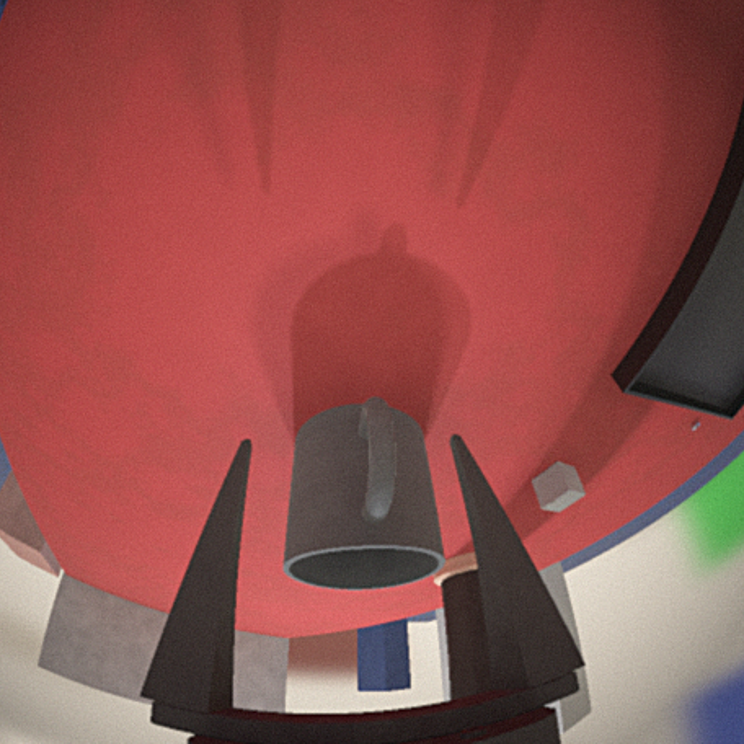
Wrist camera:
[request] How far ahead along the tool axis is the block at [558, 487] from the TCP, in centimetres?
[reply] about 3.4 cm
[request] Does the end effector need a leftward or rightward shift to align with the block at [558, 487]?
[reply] right
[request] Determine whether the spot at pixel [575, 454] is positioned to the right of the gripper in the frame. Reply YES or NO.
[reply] YES
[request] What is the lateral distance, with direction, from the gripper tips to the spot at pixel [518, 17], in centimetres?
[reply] 6.0 cm right
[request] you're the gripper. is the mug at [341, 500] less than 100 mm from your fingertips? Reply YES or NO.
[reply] YES
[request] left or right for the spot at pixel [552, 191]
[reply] right
